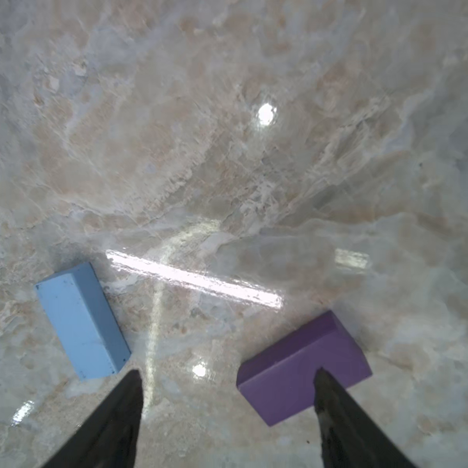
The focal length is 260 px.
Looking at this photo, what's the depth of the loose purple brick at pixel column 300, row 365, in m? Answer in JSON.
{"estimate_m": 0.129}

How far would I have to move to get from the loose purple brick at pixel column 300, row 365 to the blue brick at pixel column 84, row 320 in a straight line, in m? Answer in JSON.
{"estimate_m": 0.117}

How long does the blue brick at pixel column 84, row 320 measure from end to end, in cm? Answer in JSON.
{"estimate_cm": 6.2}

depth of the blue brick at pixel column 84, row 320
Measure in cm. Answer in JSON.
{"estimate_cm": 14.5}

